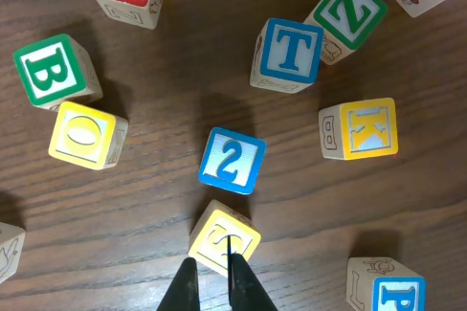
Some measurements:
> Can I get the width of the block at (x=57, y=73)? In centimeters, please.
3.7 cm.
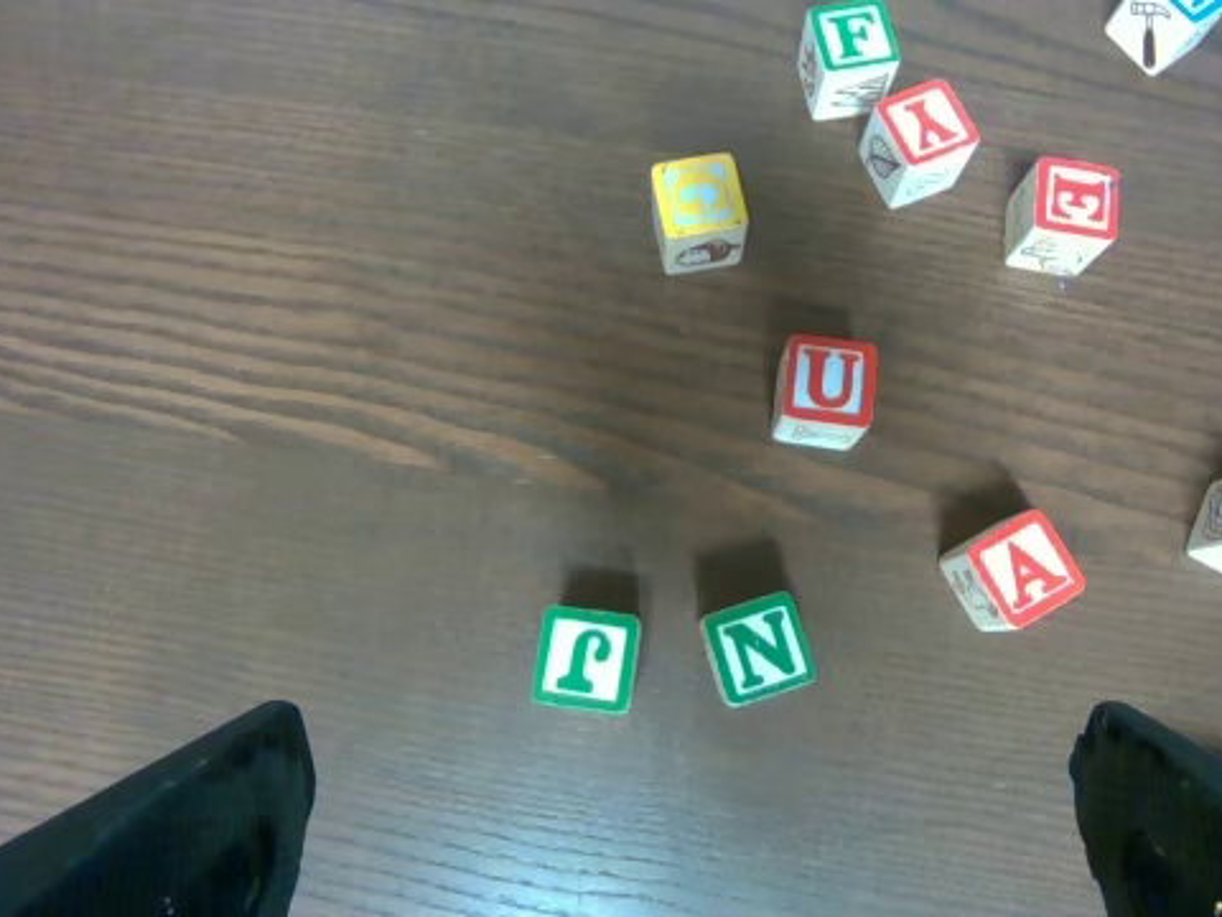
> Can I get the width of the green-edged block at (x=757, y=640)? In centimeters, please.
3.0 cm.
